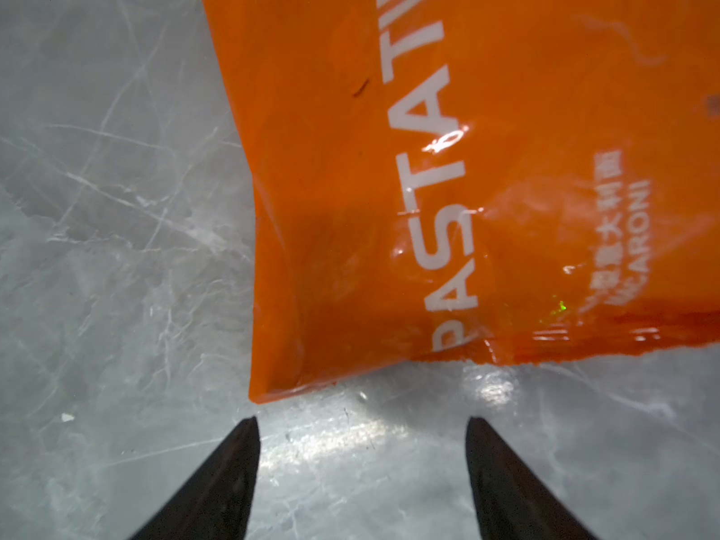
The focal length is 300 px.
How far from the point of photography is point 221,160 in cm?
12.4

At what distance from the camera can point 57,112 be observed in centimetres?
12.9

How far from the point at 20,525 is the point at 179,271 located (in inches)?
5.44

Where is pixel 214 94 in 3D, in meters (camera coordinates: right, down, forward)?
(-0.060, -0.068, 0.122)

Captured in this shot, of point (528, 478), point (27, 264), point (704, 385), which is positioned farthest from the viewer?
point (27, 264)

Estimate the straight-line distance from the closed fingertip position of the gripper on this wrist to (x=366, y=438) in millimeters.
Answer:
35

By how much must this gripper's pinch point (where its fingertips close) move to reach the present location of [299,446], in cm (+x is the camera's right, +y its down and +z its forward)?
(-2.5, 2.2, 3.3)

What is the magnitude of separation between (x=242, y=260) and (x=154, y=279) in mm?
41

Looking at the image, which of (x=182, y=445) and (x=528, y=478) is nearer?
(x=528, y=478)

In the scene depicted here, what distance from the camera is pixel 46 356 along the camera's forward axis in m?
0.138

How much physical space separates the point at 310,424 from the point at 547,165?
0.120m

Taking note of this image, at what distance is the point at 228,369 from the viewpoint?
0.426 ft

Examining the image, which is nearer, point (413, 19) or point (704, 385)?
point (413, 19)

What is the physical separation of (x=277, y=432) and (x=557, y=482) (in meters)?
0.113

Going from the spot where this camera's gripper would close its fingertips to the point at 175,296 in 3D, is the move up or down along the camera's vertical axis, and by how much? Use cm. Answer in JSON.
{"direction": "up", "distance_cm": 3.7}

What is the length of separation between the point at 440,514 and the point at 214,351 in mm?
112

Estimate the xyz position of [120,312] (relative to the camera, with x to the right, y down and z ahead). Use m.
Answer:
(-0.105, 0.017, 0.133)

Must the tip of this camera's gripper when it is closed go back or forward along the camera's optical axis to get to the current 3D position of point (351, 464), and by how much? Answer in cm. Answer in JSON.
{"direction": "forward", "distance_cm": 3.2}

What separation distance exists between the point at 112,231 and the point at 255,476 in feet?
0.369

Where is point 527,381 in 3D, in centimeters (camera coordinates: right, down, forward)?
(6.5, 4.1, 11.9)

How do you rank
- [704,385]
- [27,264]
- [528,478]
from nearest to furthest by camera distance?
[528,478]
[704,385]
[27,264]

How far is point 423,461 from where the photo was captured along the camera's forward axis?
125 mm

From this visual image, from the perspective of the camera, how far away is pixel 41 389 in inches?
5.48

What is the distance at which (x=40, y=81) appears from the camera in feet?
0.422

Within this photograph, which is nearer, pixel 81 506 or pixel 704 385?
pixel 704 385

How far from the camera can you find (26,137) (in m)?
0.131

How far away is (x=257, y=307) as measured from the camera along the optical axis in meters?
0.124
